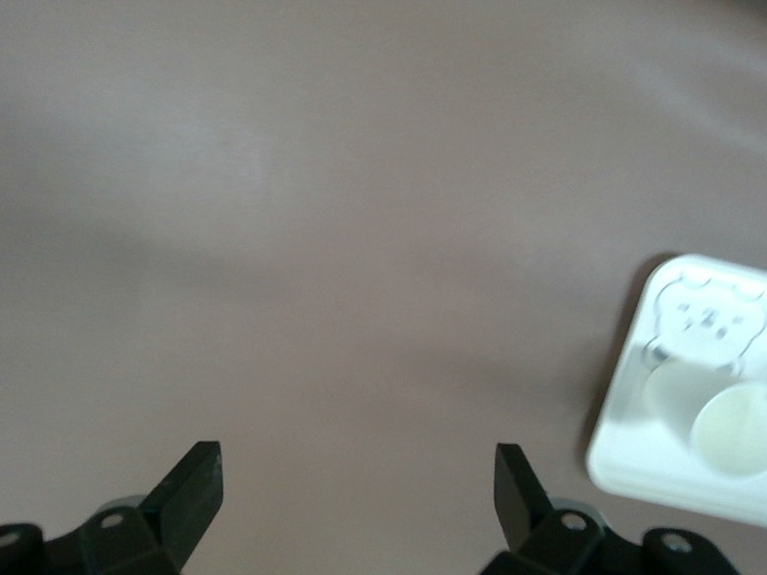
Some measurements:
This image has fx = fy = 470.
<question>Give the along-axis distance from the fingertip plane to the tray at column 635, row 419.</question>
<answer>Close to 24.4 centimeters.</answer>
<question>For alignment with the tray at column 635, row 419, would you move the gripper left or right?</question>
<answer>My answer: right.</answer>
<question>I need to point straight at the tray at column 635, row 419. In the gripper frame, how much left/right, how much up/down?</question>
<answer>Go 23.3 centimeters to the right and 7.3 centimeters down.</answer>
